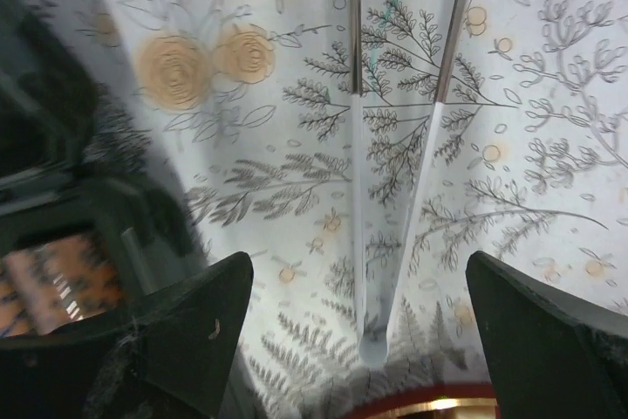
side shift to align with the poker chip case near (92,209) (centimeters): 12 left
